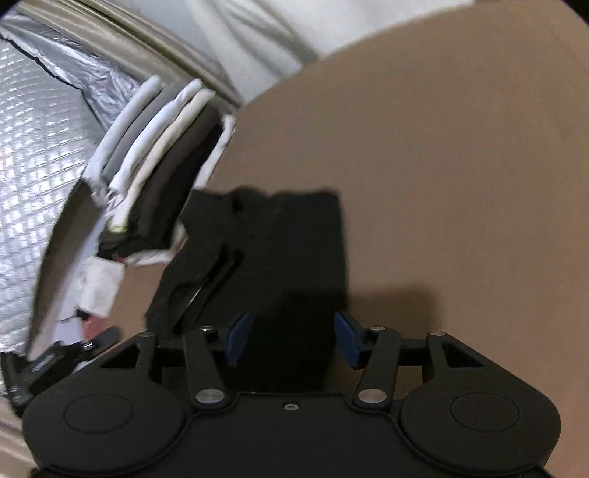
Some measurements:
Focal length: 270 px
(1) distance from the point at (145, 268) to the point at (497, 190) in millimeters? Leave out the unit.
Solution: 705
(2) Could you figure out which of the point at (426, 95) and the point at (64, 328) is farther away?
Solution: point at (64, 328)
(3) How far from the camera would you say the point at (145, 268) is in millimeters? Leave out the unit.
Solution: 628
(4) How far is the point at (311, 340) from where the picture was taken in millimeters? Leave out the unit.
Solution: 187
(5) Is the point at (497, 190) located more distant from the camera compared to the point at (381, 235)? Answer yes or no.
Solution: no
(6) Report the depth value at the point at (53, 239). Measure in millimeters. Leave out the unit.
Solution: 765
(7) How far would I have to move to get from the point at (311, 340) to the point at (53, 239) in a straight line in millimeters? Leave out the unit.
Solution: 1096
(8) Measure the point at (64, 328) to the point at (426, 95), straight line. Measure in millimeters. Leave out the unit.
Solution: 1369
